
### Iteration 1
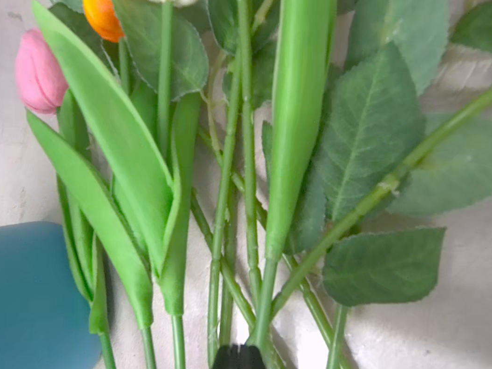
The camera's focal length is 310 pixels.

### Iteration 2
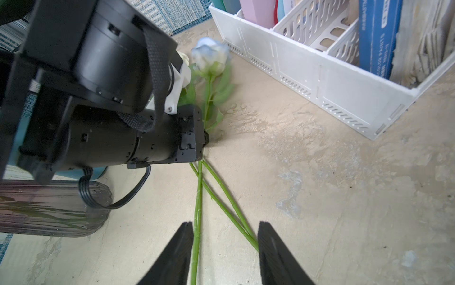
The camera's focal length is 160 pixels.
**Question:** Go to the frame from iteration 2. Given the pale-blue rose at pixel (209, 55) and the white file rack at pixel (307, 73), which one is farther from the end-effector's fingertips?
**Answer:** the pale-blue rose

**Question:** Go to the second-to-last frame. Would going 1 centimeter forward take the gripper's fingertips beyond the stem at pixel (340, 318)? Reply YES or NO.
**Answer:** NO

